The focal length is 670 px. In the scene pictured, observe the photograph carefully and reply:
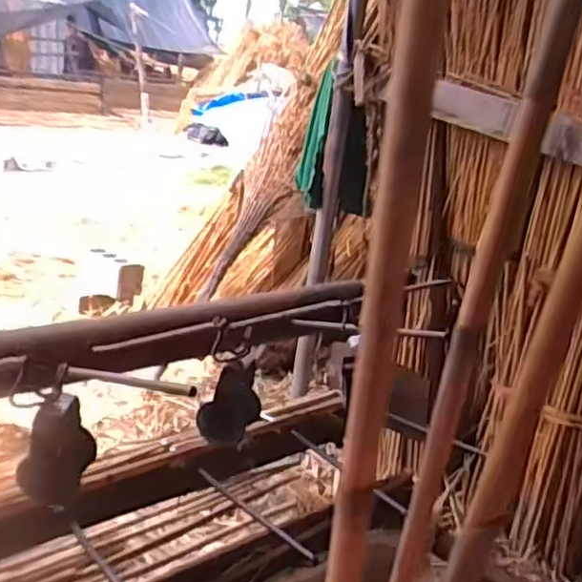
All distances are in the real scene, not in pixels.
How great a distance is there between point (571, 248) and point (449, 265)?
383 millimetres

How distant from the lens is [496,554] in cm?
198.9

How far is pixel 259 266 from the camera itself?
282.9cm

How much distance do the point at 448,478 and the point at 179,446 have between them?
1443 mm

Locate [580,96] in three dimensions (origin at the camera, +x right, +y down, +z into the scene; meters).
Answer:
(0.686, -0.460, 1.592)

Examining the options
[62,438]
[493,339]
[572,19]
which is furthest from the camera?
[493,339]

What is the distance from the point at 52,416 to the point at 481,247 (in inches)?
63.35

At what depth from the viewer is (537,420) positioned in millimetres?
1887

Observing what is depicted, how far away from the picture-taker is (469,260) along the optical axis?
1951 mm

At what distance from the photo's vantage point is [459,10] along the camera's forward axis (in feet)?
5.835

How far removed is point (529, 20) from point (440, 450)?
1272 millimetres

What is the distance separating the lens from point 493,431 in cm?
202.1

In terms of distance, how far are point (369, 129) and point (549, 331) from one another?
2.617 ft

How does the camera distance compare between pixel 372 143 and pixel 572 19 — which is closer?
pixel 572 19

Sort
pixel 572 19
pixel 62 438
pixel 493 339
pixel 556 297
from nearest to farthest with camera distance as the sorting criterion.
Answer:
pixel 62 438
pixel 572 19
pixel 556 297
pixel 493 339

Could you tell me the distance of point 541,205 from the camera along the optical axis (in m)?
1.743

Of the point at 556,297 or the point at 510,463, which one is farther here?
the point at 510,463

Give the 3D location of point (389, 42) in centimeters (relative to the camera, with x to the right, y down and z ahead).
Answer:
(29.5, -74.3, 201.2)

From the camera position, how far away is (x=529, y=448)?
1921 mm

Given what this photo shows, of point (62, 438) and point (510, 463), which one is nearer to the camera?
point (62, 438)

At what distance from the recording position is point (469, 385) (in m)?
2.064

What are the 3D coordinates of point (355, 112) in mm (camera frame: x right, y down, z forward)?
(196, -544, 2044)

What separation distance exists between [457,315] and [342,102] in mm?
732
